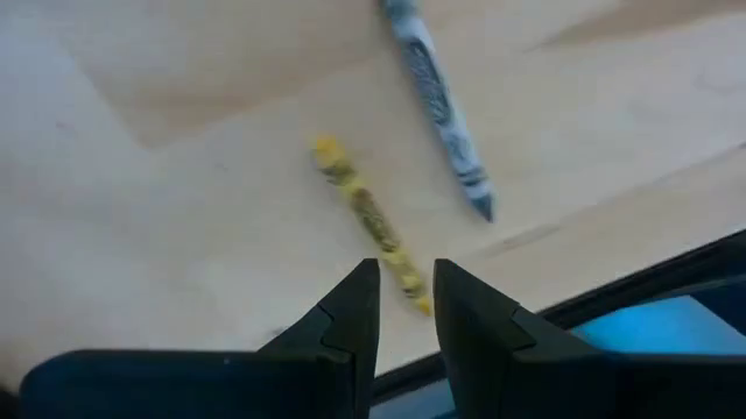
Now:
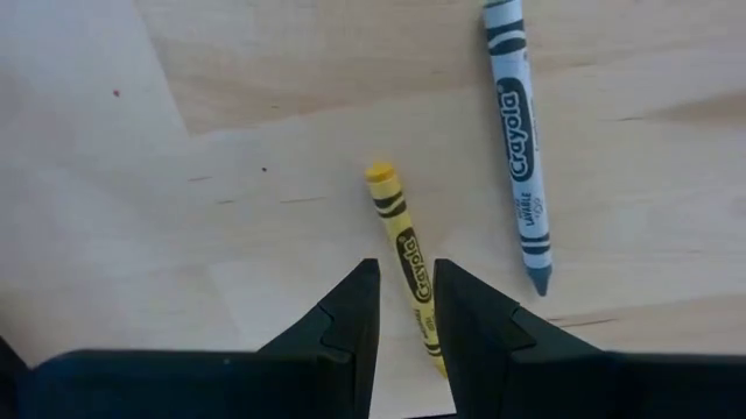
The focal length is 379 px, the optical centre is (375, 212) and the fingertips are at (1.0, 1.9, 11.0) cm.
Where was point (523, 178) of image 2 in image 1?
[445, 121]
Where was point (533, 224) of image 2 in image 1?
[465, 160]
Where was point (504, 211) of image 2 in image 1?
[438, 155]
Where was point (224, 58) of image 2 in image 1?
[159, 76]
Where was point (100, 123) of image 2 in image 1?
[59, 160]
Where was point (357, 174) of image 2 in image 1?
[302, 151]
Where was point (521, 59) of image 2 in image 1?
[416, 19]
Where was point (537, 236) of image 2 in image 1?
[472, 170]
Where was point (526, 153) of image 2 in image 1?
[439, 98]
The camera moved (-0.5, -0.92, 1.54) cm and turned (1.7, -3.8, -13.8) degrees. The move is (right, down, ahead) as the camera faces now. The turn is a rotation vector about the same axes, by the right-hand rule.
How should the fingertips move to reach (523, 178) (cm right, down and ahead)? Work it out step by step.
Same point in image 1: (445, 121)
Lens distortion: small
Without the rotation = (445, 121) rotated by (-1.7, 3.8, 13.8) degrees = (489, 154)
Parallax in x = 489 − 523 = -34 px
Pixels from centre = 489 − 375 = 114 px
Depth = (focal length × move right − pixels from centre × move ahead) ÷ parallax = (379 × (-0.5) − 114 × 1.54) ÷ (-34) = (-189.5 − 175.56) ÷ (-34) = -365.06 ÷ (-34) = 10.7 cm
Right of the camera = (x − centre x) × depth ÷ focal length = (523 − 375) × 10.7 ÷ 379 = 4.2 cm
Down from the camera = (y − centre y) × depth ÷ focal length = (178 − 212) × 10.7 ÷ 379 = -1.0 cm
Offset = (right, down, depth) − fingertips = (4.2, -1.0, 10.7) − (1.0, 1.9, 11.0) = (3.2, -2.9, -0.3) cm
Between the fingers? no
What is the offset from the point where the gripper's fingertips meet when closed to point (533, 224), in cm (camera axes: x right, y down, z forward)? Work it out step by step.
Same point in image 1: (465, 160)
Lens distortion: small
Without the rotation = (465, 160) rotated by (-1.7, 3.8, 13.8) degrees = (500, 197)
Parallax in x = 500 − 533 = -33 px
Pixels from centre = 500 − 375 = 125 px
Depth = (focal length × move right − pixels from centre × move ahead) ÷ parallax = (379 × (-0.5) − 125 × 1.54) ÷ (-33) = (-189.5 − 192.5) ÷ (-33) = -382 ÷ (-33) = 11.6 cm
Right of the camera = (x − centre x) × depth ÷ focal length = (533 − 375) × 11.6 ÷ 379 = 4.8 cm
Down from the camera = (y − centre y) × depth ÷ focal length = (224 − 212) × 11.6 ÷ 379 = 0.4 cm
Offset = (right, down, depth) − fingertips = (4.8, 0.4, 11.6) − (1.0, 1.9, 11.0) = (3.8, -1.5, 0.6) cm
Between the fingers? maybe
